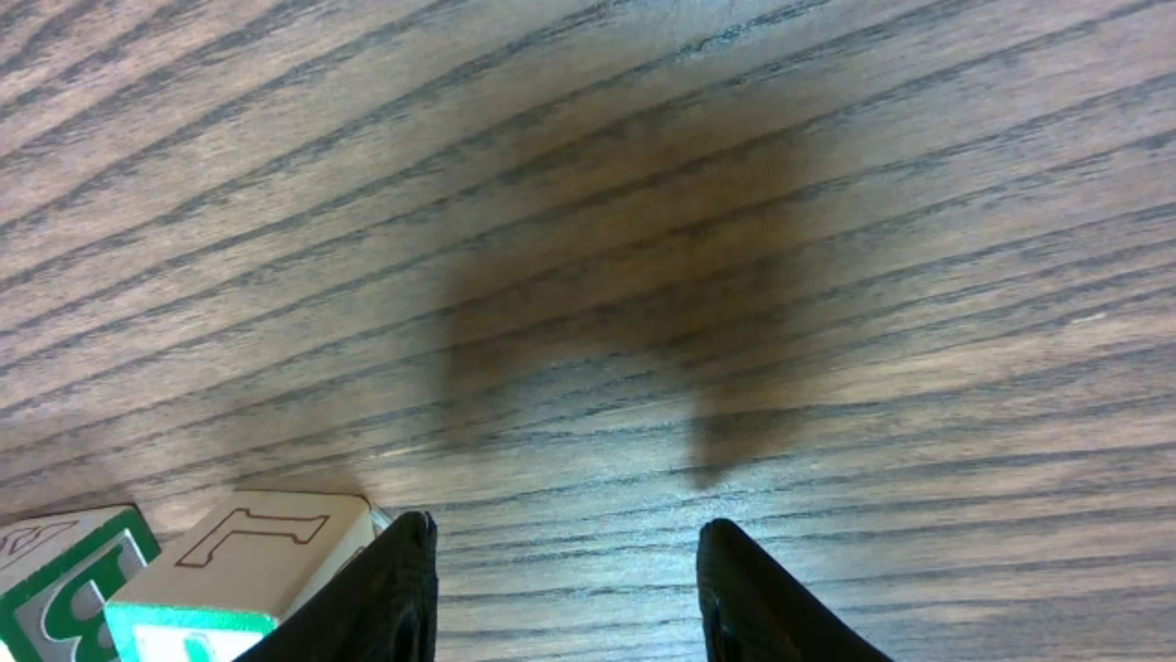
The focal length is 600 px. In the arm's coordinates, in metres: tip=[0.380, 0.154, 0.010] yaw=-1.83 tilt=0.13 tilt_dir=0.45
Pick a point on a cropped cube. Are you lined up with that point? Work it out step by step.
Cropped cube: at (70, 554)
Going straight down, the gripper lands at: (589, 488)
Offset right in the image ≈ -0.097 m
Offset up in the image ≈ -0.013 m
Image right, in the arm's axes = (cos(yaw), sin(yaw)) = (cos(-1.83), sin(-1.83)) = (-0.256, -0.967)
Image up, in the arm's axes = (-sin(yaw), cos(yaw)) = (0.967, -0.256)
Move = offset right × image right + offset up × image up = -0.097 × (-0.256, -0.967) + (-0.013) × (0.967, -0.256) = (0.012, 0.097) m
Goal = tip + move = (0.380, 0.154) + (0.012, 0.097) = (0.392, 0.251) m
Length of the move = √(0.012² + 0.097²) = 0.098 m
Lined up (within 0.02 m)? 0.098 ≥ 0.02, so no
